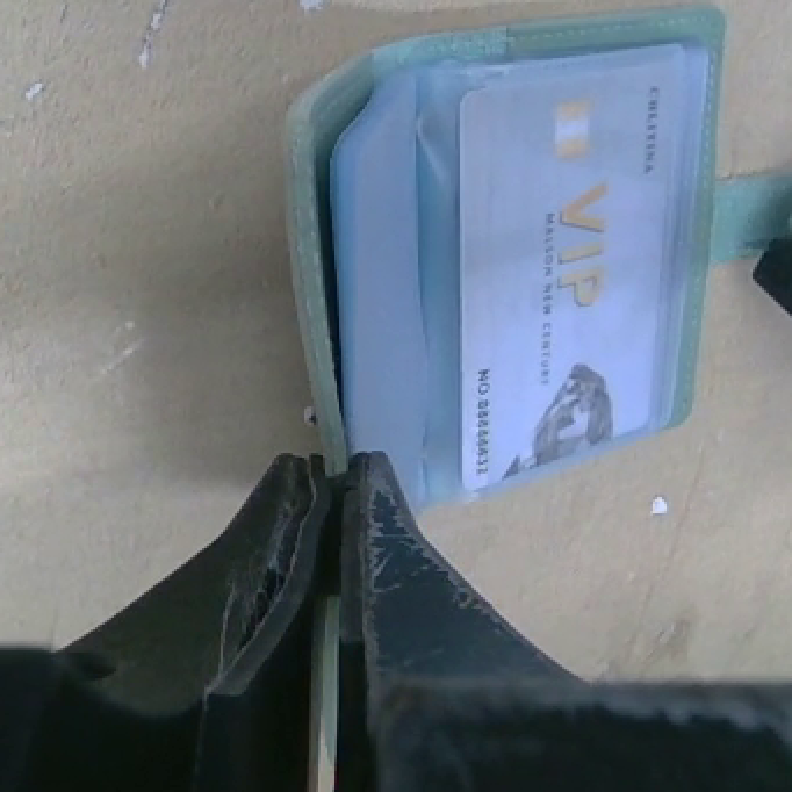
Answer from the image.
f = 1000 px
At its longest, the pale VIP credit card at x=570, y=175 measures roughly 87mm.
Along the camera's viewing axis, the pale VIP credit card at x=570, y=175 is 204mm out.
